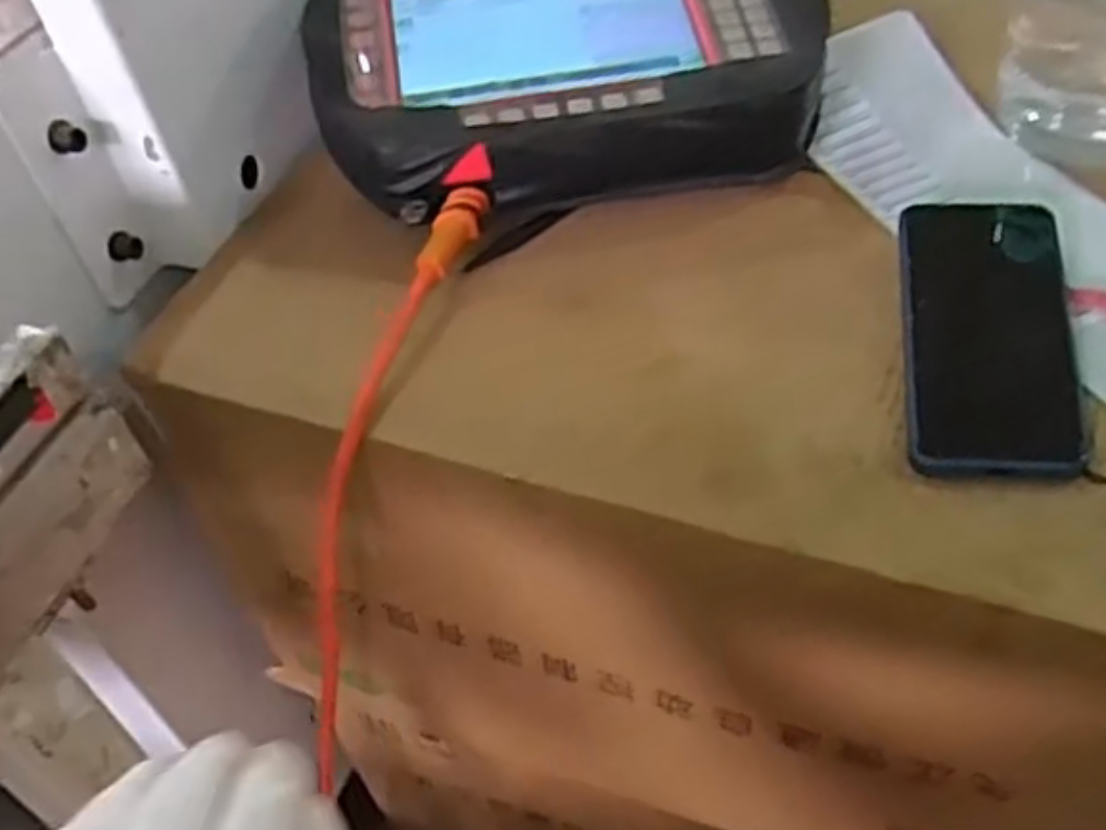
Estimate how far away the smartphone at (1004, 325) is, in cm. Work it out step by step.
Edge pixels: (987, 203), (998, 478)
Physical size across the line of sight ≈ 12.9 cm
Size in pixels = sqrt((998 - 987)^2 + (478 - 203)^2) = 275 px
Focal length ≈ 1110 px
Distance from the camera = focal length * physical size / size in pixels = 1110 * 12.9 / 275 = 52.1 cm
